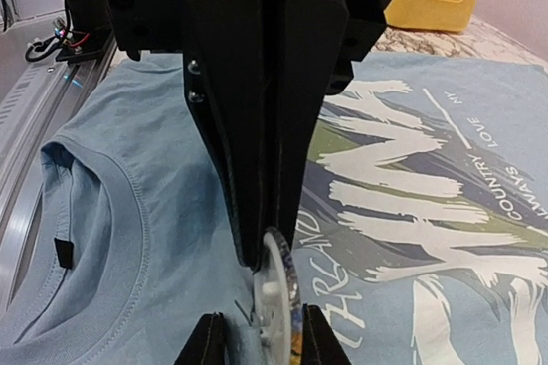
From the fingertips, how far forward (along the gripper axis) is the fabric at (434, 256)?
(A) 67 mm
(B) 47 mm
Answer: (A) 67 mm
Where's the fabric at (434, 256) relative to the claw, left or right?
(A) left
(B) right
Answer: (B) right
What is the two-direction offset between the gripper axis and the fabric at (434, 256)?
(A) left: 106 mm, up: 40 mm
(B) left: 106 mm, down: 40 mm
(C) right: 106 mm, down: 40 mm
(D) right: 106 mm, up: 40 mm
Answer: (C) right: 106 mm, down: 40 mm
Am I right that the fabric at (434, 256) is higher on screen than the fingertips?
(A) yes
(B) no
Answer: (A) yes
